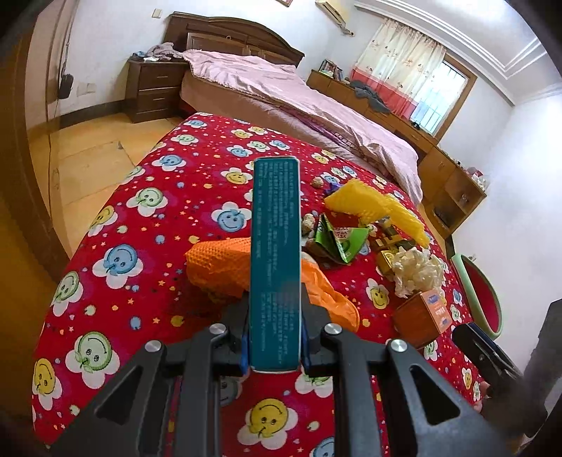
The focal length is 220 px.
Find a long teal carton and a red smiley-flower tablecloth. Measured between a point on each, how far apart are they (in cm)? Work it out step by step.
Long teal carton: pixel (275, 260), depth ~ 8.4 cm
Red smiley-flower tablecloth: pixel (147, 225), depth ~ 16.4 cm
Gap across the image ~ 11.4 cm
Depth gap = 16.4 - 8.4 = 8.0 cm
Distance = sqrt(gap across the image**2 + depth gap**2) = sqrt(11.4**2 + 8.0**2) = 13.9 cm
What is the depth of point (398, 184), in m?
0.874
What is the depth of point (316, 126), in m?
1.001
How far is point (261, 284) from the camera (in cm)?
8.2
